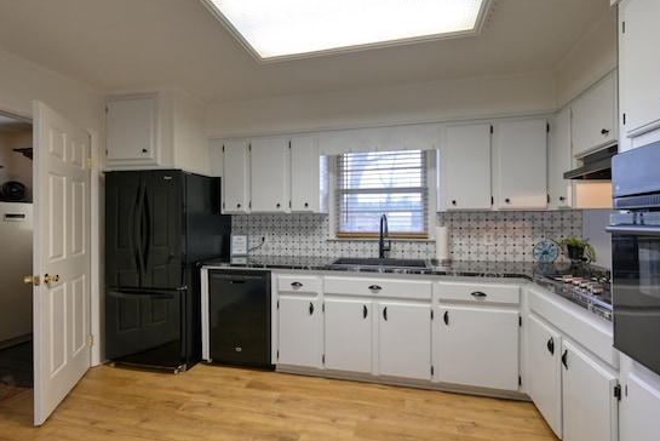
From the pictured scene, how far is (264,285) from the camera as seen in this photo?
2.69 metres

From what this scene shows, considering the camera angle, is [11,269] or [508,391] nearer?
[508,391]

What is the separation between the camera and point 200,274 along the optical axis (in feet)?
9.38

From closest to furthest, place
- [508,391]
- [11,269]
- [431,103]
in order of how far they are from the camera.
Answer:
[508,391]
[431,103]
[11,269]

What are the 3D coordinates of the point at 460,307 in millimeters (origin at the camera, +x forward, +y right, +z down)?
(2263, 953, 628)

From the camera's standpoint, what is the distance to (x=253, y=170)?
10.1ft

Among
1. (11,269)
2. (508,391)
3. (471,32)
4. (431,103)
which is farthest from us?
(11,269)

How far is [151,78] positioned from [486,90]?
2739mm

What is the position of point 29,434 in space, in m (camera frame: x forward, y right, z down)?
(1.94, -1.79, 1.28)

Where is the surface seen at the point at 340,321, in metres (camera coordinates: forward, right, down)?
(2.52, 0.09, 0.81)

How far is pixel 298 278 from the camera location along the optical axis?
8.63 ft

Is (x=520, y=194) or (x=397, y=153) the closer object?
(x=520, y=194)

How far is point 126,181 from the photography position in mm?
2784

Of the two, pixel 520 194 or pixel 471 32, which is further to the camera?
pixel 520 194

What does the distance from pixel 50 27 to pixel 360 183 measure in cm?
243

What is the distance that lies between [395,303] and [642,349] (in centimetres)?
153

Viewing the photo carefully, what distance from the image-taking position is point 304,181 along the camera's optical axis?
2948 millimetres

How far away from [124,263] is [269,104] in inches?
75.9

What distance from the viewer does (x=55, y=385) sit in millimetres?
2183

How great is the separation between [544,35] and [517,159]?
33.7 inches

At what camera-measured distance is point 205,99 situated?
10.2 ft

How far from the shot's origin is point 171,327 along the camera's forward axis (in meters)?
2.72

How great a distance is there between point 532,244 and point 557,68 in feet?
4.57
